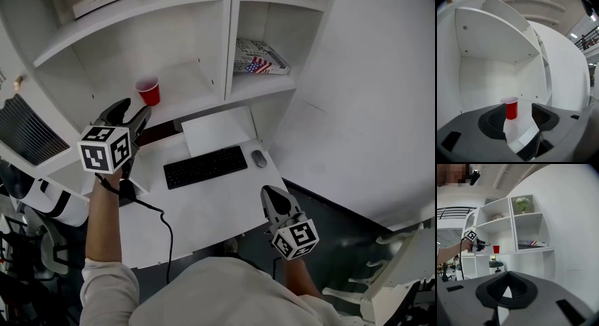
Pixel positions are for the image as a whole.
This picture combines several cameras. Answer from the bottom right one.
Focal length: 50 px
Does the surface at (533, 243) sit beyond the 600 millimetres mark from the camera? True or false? false
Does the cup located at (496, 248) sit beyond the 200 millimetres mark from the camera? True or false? true
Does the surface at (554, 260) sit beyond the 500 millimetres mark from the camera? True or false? false
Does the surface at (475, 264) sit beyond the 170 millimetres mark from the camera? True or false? true
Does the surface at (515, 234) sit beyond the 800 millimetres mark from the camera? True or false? false
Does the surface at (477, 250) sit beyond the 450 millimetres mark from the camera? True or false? false
